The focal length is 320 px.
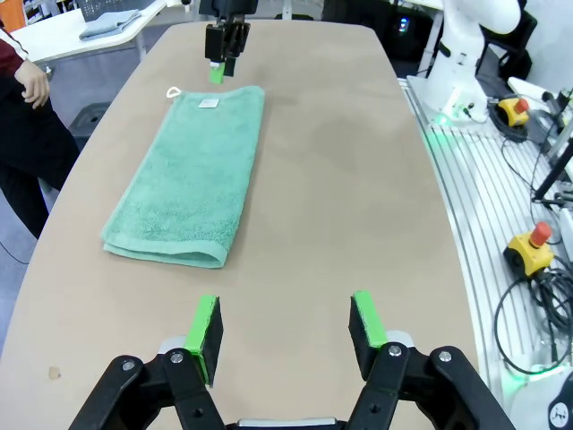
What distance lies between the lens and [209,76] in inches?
24.37

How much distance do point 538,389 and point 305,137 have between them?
0.562 meters

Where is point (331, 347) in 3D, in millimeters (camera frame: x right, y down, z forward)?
(49, 134, 325)

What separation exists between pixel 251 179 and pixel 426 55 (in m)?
2.250

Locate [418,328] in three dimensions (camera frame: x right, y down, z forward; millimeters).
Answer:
(151, 122, 335)

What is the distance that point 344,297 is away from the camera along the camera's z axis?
1.173 ft

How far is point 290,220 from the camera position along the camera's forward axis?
0.416m

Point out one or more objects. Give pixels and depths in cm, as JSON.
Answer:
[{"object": "towel", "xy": [193, 170], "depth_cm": 46.2}]

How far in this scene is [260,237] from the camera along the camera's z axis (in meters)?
0.401

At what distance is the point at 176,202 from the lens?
427 mm

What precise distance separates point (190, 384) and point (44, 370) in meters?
0.351

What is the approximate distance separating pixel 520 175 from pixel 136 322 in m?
0.897

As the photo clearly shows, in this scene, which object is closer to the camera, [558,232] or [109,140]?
[109,140]

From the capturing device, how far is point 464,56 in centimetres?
65.1

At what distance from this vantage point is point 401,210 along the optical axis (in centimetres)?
43.0

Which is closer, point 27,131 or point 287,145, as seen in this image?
point 287,145

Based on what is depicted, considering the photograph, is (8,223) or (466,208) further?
(8,223)

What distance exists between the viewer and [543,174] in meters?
0.705
